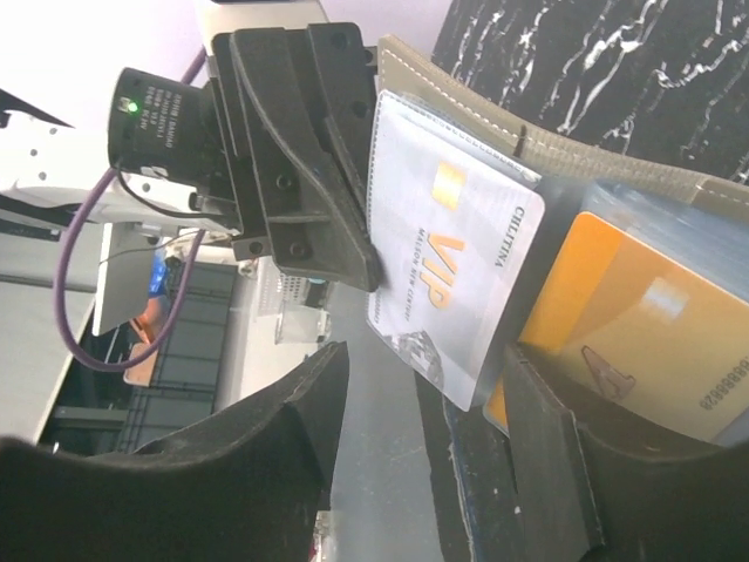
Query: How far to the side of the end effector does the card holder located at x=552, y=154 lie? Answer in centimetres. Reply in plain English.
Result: Just about 2.9 cm right.
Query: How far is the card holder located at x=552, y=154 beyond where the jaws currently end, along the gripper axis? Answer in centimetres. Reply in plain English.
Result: I'd say 1.3 cm.
